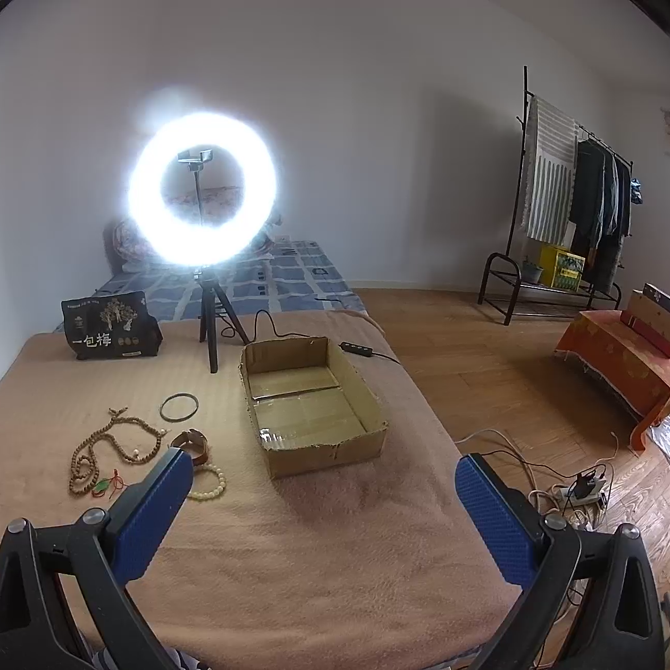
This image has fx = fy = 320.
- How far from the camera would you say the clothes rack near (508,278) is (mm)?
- 1707 mm
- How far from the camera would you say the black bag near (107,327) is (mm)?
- 582 mm
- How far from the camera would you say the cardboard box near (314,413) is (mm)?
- 500 mm
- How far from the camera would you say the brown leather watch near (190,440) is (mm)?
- 429 mm
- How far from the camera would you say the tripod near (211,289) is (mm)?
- 580 mm
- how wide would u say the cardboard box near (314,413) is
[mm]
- 189 mm
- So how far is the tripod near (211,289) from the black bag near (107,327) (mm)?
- 264 mm
